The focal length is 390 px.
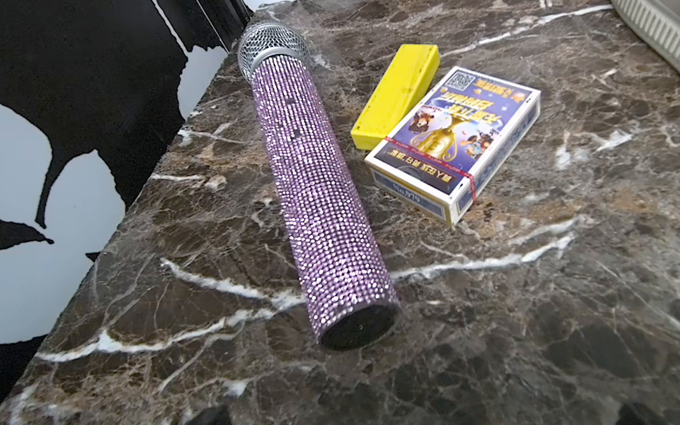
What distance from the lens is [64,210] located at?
0.323 meters

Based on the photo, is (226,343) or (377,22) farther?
(377,22)

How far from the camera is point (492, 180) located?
0.658 ft

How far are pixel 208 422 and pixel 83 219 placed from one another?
0.287m

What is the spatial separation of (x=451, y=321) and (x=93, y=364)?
0.600 feet

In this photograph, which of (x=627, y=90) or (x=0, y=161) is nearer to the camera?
(x=627, y=90)

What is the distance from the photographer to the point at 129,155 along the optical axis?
36.8 cm

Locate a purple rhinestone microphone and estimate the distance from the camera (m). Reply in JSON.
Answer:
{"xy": [317, 183], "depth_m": 0.192}

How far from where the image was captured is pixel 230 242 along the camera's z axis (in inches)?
9.65

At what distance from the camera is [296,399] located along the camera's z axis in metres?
0.175

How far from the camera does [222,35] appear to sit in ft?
1.517

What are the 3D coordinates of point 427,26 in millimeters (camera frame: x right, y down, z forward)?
(73, -144, 312)

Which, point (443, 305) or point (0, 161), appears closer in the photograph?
point (443, 305)

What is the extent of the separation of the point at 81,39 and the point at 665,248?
1.332ft

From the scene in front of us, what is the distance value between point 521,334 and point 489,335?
0.013 meters

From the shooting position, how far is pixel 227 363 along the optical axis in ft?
0.651

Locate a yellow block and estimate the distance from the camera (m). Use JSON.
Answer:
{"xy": [398, 97], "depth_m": 0.246}

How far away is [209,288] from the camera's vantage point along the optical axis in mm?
230

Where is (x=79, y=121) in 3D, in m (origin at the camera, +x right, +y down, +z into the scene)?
(-0.188, -0.065, 0.334)
